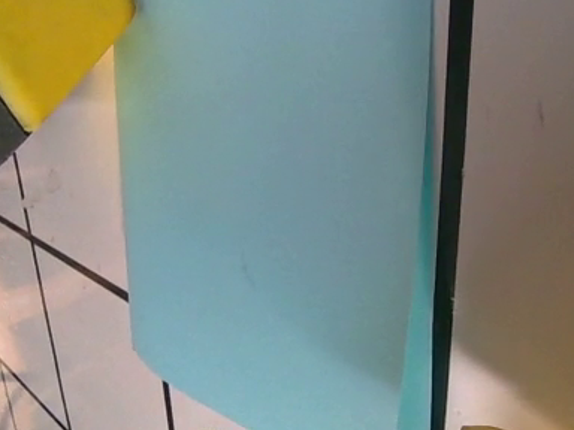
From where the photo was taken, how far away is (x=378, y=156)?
10.0cm

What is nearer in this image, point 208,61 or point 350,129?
point 350,129

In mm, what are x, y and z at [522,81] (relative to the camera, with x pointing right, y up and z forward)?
(32, 18, 78)

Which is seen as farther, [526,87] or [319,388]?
[319,388]

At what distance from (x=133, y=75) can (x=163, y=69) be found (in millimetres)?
15

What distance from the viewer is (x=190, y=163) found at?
0.14 meters

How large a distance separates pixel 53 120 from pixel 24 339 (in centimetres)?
14.6

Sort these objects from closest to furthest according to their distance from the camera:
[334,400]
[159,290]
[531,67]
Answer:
[531,67] < [334,400] < [159,290]

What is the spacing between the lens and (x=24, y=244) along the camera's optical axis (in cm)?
26.1

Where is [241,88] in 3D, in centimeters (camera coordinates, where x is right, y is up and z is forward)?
(-0.9, 2.6, 12.4)

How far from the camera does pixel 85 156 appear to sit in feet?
0.62

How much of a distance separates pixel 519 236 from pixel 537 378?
2.2cm

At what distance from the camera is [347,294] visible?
0.11 metres

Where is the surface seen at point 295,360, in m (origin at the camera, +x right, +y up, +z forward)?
(0.002, -0.033, 0.133)

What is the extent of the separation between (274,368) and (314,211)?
0.147 feet

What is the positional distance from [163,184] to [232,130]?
0.04 meters

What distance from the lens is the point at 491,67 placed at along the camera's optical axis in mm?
81

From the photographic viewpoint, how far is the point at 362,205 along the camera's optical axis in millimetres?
106

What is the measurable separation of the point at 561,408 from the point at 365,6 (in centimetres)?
6.9

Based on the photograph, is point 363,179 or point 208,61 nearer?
point 363,179

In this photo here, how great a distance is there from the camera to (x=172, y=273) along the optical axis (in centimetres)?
16.6

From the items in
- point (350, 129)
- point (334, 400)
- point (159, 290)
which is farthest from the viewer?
point (159, 290)

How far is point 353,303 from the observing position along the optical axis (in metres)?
0.11
